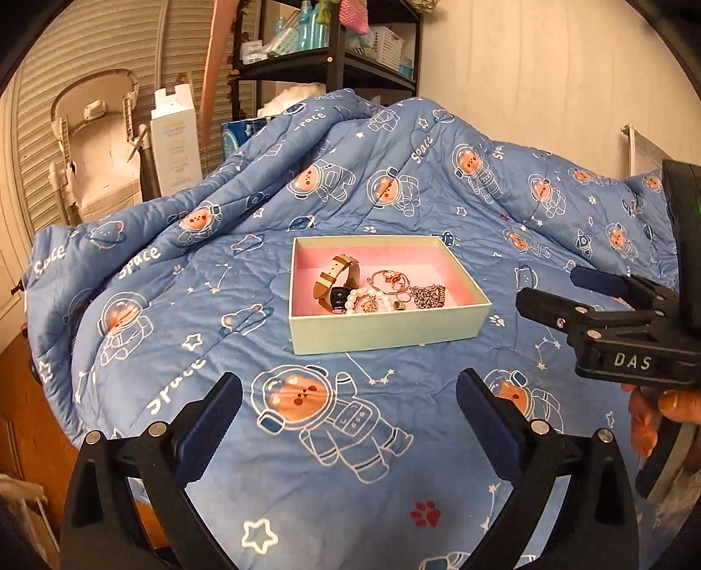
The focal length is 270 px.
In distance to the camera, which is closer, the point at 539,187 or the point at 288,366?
the point at 288,366

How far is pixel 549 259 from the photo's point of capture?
1.449 feet

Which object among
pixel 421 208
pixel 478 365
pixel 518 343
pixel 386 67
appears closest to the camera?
pixel 478 365

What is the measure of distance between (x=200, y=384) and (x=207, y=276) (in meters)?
0.171

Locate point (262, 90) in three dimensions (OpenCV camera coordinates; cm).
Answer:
(-64.1, -150.7, 147.2)

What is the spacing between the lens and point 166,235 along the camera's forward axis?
0.324 metres

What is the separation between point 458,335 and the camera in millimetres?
265

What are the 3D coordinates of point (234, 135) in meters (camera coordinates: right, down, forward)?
(-0.289, -0.399, 0.542)

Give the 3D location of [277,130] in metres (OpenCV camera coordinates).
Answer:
(-0.154, -0.349, 0.479)

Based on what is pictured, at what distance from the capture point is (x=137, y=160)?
0.811 metres

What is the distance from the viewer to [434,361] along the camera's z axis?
0.803 ft

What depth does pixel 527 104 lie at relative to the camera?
0.836 meters

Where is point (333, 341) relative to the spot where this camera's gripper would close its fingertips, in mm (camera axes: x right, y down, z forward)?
(-15, 7, 110)

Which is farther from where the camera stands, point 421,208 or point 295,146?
point 421,208

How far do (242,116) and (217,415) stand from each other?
3.733ft

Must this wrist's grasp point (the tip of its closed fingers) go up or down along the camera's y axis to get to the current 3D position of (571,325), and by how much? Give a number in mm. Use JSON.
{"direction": "up", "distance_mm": 20}

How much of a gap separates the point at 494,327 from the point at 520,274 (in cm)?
14.5

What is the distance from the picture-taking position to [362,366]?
0.237m

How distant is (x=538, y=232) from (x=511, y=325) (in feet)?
1.109

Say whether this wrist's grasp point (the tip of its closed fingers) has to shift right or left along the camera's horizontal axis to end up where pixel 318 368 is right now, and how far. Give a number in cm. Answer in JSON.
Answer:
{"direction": "left", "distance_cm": 2.7}

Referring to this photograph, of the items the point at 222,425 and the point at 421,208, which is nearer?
the point at 222,425

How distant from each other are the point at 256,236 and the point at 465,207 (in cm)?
40.7

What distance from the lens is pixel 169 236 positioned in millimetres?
325

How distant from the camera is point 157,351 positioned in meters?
0.216

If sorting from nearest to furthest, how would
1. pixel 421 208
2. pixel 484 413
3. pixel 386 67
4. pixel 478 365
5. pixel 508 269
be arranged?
1. pixel 484 413
2. pixel 478 365
3. pixel 508 269
4. pixel 421 208
5. pixel 386 67

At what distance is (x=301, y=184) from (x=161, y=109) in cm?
42.8

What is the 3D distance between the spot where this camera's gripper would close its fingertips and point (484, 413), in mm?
69
